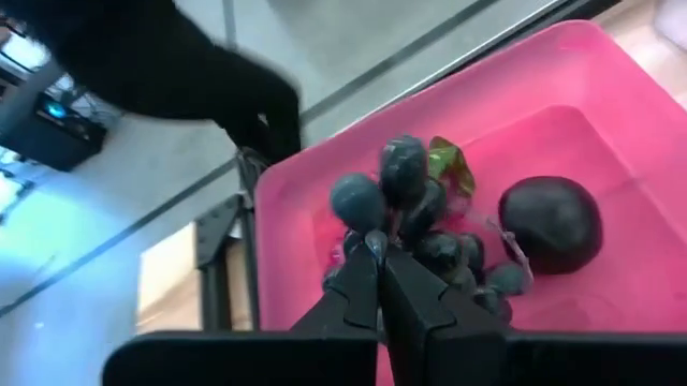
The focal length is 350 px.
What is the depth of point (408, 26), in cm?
169.5
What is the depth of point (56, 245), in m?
2.445
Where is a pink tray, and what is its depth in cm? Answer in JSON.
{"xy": [554, 110], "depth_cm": 26.1}
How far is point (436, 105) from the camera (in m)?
0.256
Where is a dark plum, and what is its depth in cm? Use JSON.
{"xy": [550, 214], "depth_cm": 18.5}
